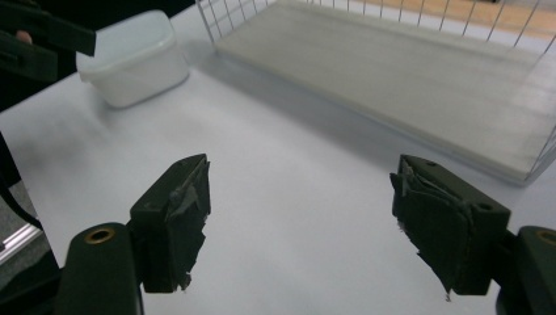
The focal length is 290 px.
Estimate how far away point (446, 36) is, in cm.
32.2
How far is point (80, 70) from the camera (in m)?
0.332
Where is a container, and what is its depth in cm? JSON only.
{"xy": [134, 55], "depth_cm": 33.4}
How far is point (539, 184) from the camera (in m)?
0.217
